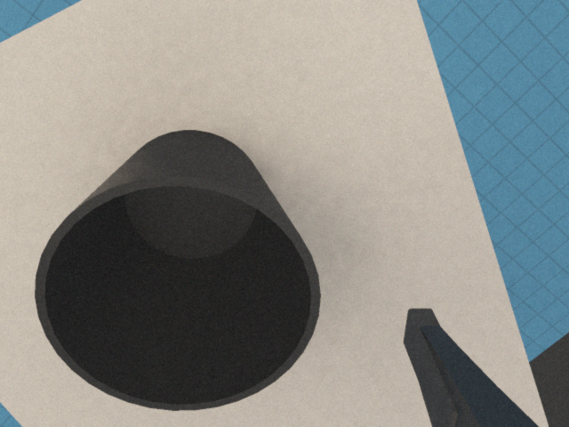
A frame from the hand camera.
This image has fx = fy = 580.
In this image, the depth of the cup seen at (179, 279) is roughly 24.2 centimeters.
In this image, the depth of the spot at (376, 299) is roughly 27.8 centimeters.
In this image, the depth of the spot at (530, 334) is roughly 29.7 centimeters.
